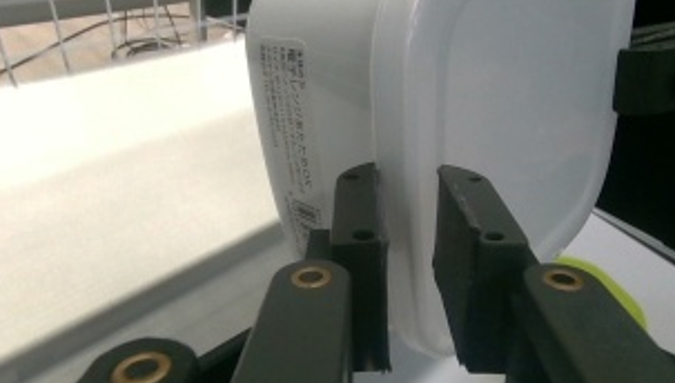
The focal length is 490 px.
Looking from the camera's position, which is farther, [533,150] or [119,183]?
[119,183]

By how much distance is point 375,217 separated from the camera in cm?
9.0

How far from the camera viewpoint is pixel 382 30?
0.111m

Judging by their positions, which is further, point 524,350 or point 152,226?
point 152,226

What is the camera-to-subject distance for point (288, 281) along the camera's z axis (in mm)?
73

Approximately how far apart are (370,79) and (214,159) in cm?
12.6

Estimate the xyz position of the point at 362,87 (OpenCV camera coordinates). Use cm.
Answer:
(0.7, -2.6, 12.6)

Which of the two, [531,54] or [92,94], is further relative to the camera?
[92,94]

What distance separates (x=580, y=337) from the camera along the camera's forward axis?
0.058m

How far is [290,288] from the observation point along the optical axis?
7.1 cm

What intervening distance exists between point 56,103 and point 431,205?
0.207 meters

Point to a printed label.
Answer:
(295, 119)

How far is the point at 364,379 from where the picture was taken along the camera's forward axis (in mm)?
362

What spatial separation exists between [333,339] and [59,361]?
0.440 feet

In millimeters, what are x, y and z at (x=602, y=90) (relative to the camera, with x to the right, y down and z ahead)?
(104, -40, 183)

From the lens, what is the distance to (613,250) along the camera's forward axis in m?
0.514

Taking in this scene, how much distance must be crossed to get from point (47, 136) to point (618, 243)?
544mm

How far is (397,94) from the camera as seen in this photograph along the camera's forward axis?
11.0cm
